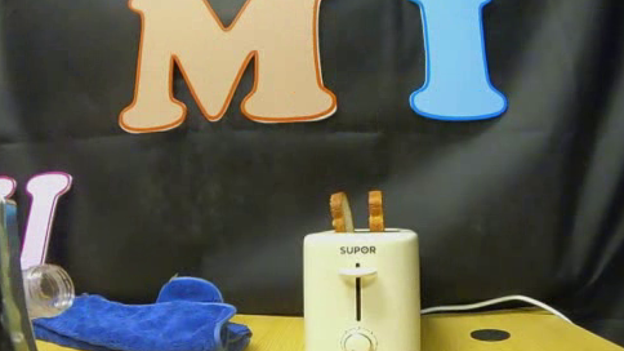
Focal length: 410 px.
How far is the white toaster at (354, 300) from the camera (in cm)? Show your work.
Actual size ≈ 12.8 cm
Edges: (304, 302), (419, 298)
Size in pixels = √((419 - 304)² + (302 - 298)²) = 115 px
Depth = focal length × actual size / size in pixels = 410 × 12.8 / 115 = 45.6 cm
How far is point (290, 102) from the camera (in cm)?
67.5
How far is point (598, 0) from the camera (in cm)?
61.9
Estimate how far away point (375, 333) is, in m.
0.43
